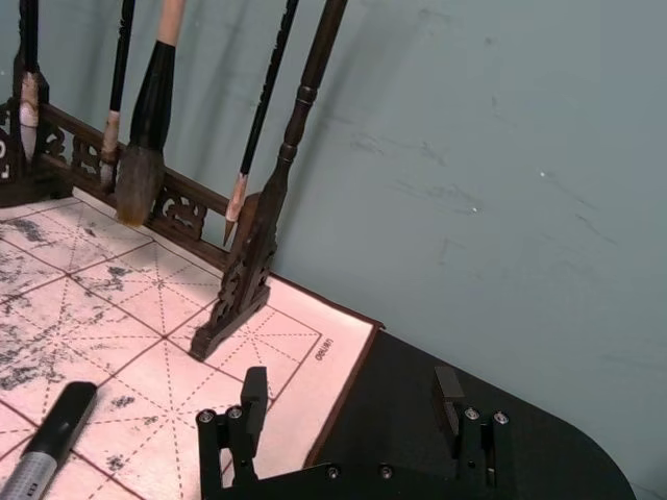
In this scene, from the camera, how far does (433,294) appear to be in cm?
41.5

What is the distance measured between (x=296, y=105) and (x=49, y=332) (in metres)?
0.232

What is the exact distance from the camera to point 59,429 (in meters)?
0.216

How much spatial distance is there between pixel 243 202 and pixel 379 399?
19.2cm

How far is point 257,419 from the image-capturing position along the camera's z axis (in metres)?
0.142

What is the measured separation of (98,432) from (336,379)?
174 mm

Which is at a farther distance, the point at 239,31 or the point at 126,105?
the point at 126,105

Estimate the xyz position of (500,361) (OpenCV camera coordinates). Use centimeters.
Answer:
(17.5, 11.5, 42.0)

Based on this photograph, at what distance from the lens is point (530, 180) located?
35.8cm

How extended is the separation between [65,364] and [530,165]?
389 millimetres

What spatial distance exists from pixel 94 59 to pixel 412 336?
1.492 feet

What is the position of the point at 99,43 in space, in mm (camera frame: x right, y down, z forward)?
(-246, -221, 433)

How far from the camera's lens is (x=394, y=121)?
0.372m

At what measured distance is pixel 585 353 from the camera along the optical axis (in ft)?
1.294

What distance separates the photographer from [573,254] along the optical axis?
0.368 meters

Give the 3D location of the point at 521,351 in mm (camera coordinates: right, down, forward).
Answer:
(192, 102, 411)

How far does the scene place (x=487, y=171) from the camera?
0.365m

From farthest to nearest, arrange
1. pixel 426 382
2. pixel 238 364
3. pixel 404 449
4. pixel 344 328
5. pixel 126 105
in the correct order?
pixel 126 105
pixel 344 328
pixel 426 382
pixel 238 364
pixel 404 449

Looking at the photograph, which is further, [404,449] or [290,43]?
[290,43]

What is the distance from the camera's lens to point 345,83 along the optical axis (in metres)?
0.373

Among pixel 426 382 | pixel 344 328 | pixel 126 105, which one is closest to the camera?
pixel 426 382

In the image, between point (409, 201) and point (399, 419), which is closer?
point (399, 419)

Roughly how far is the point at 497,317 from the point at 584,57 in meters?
0.236
